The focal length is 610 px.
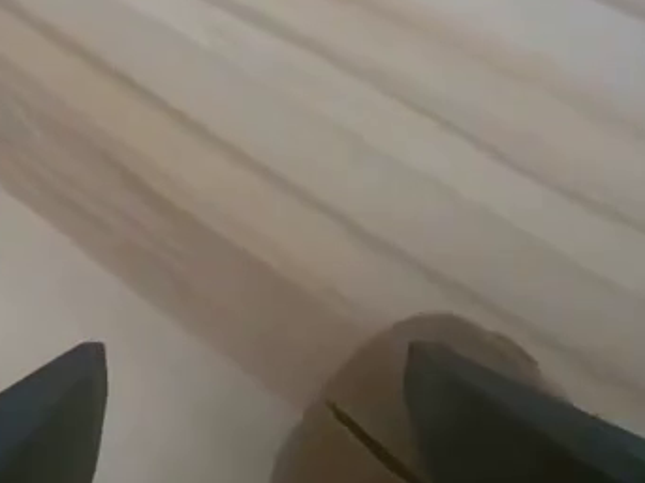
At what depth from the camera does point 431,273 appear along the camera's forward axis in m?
0.171

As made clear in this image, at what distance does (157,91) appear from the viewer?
188 millimetres

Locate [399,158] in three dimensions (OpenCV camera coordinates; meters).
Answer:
(0.021, -0.023, 0.180)

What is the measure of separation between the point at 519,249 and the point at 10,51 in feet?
0.562

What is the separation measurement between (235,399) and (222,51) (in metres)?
0.106

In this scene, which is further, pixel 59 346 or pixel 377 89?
pixel 377 89

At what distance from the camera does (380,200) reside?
0.579ft

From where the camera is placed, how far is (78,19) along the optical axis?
0.196 meters

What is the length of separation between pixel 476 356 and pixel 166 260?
0.087 meters

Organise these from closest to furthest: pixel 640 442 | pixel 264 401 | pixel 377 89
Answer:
pixel 640 442 < pixel 264 401 < pixel 377 89

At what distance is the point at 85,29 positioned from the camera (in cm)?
19.5

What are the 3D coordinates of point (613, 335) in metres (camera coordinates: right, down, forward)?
(0.071, 0.024, 0.167)

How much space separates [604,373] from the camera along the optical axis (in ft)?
0.538

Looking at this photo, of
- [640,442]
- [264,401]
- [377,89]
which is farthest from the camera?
[377,89]

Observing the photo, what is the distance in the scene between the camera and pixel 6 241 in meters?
0.175

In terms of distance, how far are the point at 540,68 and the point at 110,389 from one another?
0.496ft

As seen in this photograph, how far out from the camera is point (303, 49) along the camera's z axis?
19.0 cm

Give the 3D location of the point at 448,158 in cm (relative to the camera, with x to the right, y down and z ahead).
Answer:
(3.4, -2.3, 17.9)

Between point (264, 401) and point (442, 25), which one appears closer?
point (264, 401)

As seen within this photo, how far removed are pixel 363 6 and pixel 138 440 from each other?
0.474ft

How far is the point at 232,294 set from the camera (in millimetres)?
169

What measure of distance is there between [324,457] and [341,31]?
0.124m

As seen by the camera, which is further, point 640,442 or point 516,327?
point 516,327
